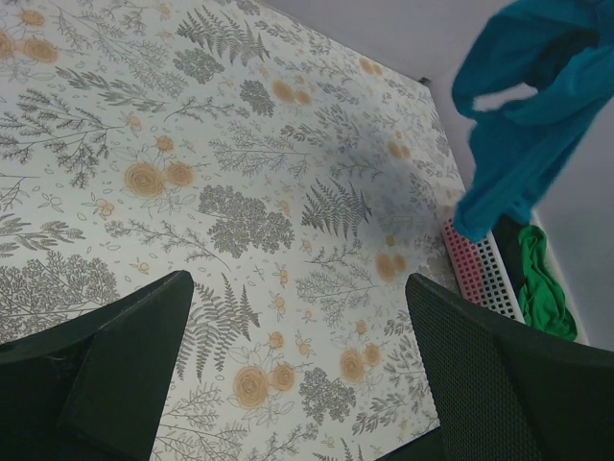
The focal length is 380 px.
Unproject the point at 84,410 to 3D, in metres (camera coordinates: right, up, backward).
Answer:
(-0.044, -0.037, -0.077)

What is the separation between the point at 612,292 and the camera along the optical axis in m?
0.693

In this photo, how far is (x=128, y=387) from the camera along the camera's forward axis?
0.096 metres

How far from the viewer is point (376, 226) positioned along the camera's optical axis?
1.981 ft

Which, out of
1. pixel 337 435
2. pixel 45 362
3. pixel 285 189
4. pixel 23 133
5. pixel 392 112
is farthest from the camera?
pixel 392 112

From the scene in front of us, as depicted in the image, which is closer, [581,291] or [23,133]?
[23,133]

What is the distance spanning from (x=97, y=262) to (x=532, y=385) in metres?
0.344

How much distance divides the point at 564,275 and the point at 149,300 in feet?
2.837

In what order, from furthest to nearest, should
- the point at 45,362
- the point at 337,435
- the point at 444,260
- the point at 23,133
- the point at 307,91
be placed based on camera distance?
1. the point at 444,260
2. the point at 307,91
3. the point at 337,435
4. the point at 23,133
5. the point at 45,362

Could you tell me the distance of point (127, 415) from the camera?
0.096 m

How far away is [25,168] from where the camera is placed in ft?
1.057

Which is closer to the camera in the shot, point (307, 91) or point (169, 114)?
point (169, 114)

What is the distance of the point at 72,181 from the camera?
34.3 centimetres

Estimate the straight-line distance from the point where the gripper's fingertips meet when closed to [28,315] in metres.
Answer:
0.254

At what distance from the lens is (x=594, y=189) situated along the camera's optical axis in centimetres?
71.7

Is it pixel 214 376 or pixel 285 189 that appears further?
pixel 285 189

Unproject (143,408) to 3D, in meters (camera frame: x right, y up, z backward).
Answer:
(-0.044, -0.049, -0.105)

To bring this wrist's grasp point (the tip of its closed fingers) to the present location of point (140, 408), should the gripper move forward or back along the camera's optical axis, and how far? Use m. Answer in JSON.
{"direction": "back", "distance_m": 0.046}

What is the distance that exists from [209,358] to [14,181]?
230 mm

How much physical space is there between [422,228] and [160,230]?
481 mm

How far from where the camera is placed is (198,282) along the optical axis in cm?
38.3

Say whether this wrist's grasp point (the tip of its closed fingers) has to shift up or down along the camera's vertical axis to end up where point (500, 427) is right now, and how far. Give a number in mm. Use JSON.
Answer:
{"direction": "down", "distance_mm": 22}

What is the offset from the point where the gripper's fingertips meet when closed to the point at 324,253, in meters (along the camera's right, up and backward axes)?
(0.036, -0.008, -0.362)

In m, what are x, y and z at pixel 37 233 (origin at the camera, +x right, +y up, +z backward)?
(-0.219, 0.000, -0.311)

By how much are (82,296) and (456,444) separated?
1.020ft

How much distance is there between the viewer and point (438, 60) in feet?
2.994

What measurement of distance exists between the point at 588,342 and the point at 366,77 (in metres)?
0.676
